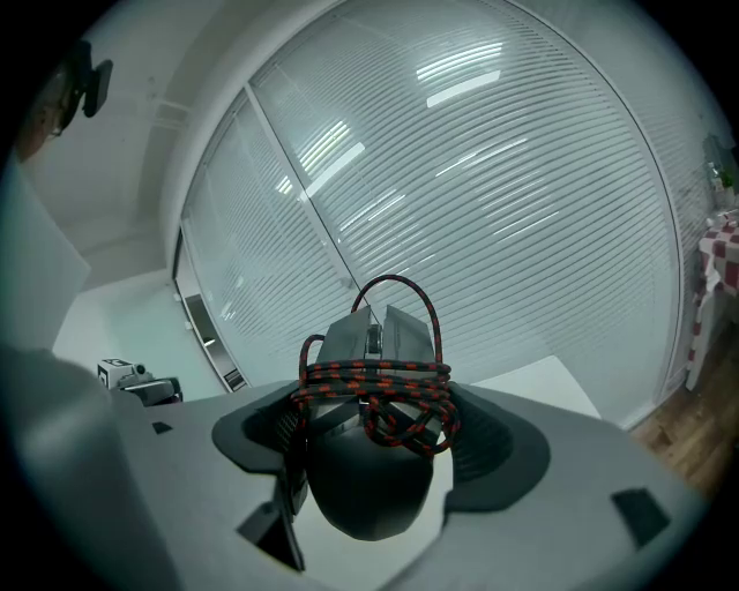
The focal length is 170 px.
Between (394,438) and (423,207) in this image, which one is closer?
(394,438)

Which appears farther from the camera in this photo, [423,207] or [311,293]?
[311,293]

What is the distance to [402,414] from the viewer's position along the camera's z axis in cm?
7.9

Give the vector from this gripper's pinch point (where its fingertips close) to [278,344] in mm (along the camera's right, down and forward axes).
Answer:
(-466, 205, 715)

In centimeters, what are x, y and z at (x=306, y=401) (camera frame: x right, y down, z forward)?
(-3.4, 5.6, 8.0)

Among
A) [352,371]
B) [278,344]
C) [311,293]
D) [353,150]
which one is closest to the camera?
[352,371]

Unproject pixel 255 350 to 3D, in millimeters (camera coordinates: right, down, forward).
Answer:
(-710, 345, 939)

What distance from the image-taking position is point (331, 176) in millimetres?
503

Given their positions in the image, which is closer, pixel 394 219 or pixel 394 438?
pixel 394 438

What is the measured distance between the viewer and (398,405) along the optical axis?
0.262 feet

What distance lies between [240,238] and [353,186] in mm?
654

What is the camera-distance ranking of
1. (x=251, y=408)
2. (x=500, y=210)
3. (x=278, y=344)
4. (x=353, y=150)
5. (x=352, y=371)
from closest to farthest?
1. (x=251, y=408)
2. (x=352, y=371)
3. (x=500, y=210)
4. (x=353, y=150)
5. (x=278, y=344)

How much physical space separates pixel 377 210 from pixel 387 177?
105 millimetres

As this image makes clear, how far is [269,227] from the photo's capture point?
0.65m

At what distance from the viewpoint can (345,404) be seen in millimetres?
80

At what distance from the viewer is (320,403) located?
8.2 cm

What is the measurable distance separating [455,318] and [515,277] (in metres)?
0.21

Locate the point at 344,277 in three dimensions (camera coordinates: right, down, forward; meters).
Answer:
(-0.087, -0.058, 0.580)

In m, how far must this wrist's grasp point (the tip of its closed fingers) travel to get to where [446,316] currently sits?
0.45

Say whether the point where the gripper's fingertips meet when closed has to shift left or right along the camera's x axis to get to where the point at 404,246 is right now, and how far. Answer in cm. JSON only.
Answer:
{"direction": "right", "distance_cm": 10.6}

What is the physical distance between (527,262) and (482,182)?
9.76 inches

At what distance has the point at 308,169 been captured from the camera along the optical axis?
1.710 feet

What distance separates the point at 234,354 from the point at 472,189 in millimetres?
1670

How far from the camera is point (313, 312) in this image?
673mm

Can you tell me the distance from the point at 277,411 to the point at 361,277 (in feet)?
1.65

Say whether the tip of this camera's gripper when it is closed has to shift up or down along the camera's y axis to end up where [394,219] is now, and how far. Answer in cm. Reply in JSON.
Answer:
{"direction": "up", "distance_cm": 27.0}

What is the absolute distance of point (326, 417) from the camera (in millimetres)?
78
